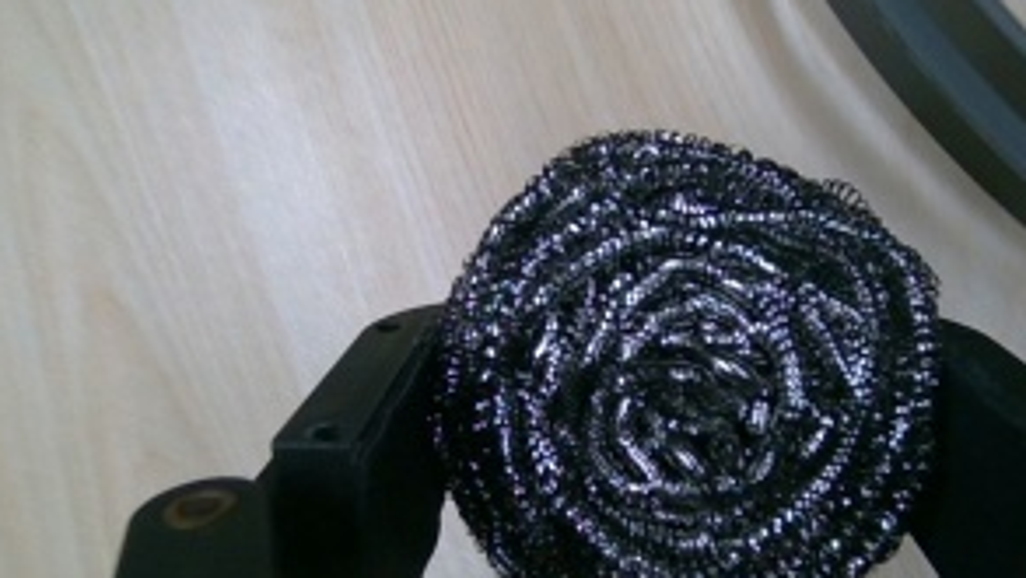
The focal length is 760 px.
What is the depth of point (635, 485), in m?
0.067
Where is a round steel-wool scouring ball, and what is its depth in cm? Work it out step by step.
Position in the image: (691, 362)
Endpoints: (445, 319), (924, 479)
Size in the image = sqrt((924 - 445)^2 + (479 - 319)^2) = 505 px
True size ≈ 4.8 cm
Distance from the camera = focal length * true size / size in the image = 760 * 4.8 / 505 = 7.2 cm
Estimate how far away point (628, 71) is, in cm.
15.6
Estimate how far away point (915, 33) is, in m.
0.144
